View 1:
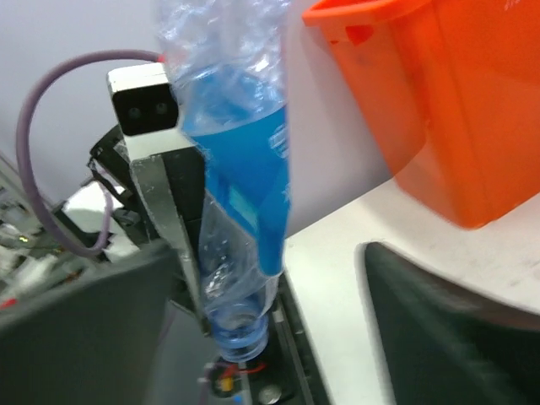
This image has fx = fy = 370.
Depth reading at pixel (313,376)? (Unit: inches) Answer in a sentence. Pixel (313,376) is at a depth of 20.4 inches.
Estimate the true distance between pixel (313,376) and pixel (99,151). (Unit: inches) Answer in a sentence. In the real scene, pixel (313,376) and pixel (99,151) are separated by 16.2 inches, point to point.
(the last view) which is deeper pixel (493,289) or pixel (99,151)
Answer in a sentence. Of pixel (493,289) and pixel (99,151), the camera is farther from pixel (493,289).
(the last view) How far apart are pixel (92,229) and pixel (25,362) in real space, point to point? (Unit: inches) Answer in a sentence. The actual distance between pixel (92,229) and pixel (25,362) is close to 19.4 inches.
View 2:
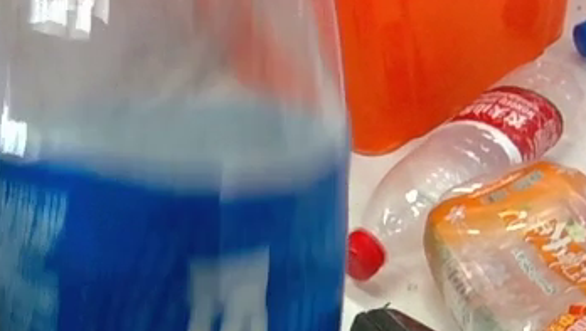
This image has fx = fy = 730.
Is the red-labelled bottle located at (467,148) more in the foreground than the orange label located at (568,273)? nope
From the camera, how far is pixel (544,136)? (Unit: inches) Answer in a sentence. Relative to the camera, pixel (544,136) sits at a depth of 21.5 inches.
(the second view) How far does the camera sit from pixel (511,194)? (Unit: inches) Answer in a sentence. From the lens, pixel (511,194) is about 18.2 inches away.
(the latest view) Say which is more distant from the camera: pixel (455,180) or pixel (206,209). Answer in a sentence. Between pixel (455,180) and pixel (206,209), the object deeper in the scene is pixel (455,180).
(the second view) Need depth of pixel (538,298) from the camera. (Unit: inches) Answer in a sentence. In camera coordinates, pixel (538,298) has a depth of 16.0 inches.
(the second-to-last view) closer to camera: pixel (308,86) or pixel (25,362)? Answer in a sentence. Out of pixel (308,86) and pixel (25,362), closest to the camera is pixel (25,362).
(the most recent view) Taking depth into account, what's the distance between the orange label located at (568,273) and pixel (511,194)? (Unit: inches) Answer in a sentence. The direct distance between the orange label located at (568,273) and pixel (511,194) works out to 2.5 inches.
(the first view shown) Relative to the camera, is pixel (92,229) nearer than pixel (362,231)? yep
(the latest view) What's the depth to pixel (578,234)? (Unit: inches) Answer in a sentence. The image puts pixel (578,234) at a depth of 17.1 inches.
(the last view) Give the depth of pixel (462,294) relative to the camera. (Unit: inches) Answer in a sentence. The depth of pixel (462,294) is 17.0 inches.
